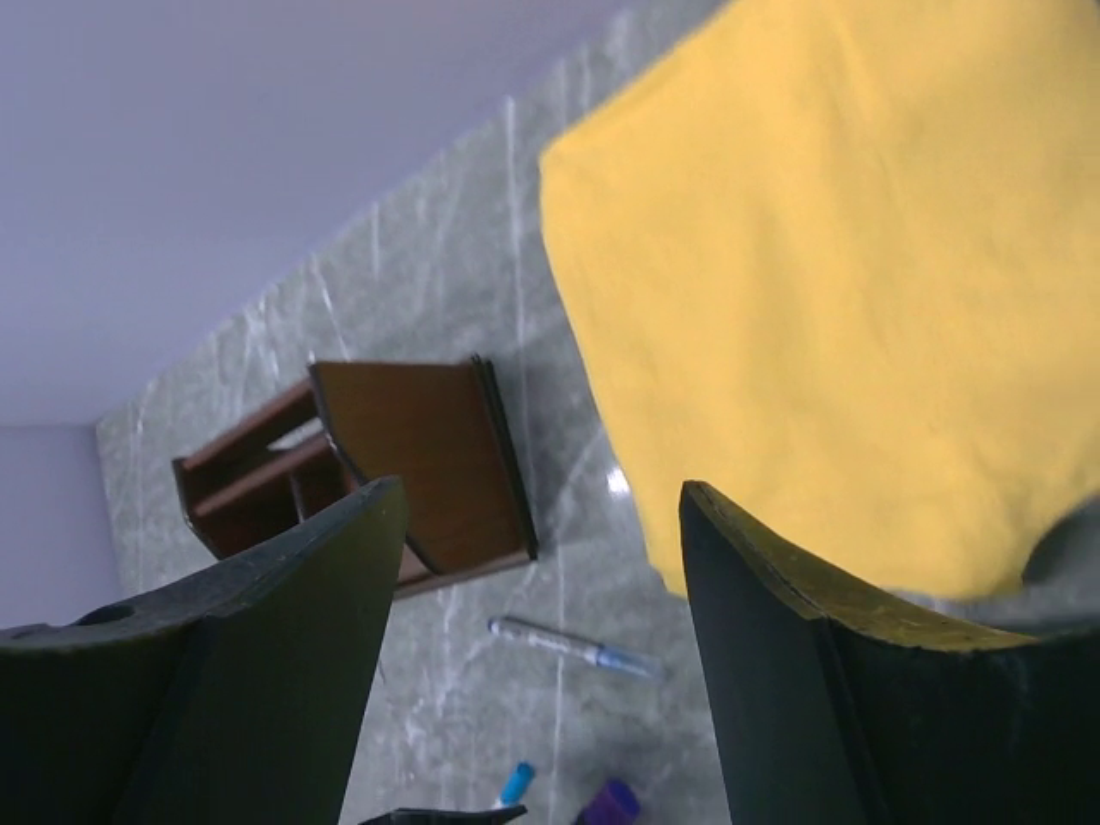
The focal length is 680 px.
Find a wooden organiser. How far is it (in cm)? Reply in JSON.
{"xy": [425, 425], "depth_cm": 41.2}
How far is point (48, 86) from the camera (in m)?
0.355
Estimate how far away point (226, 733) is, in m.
0.073
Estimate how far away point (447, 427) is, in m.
0.425
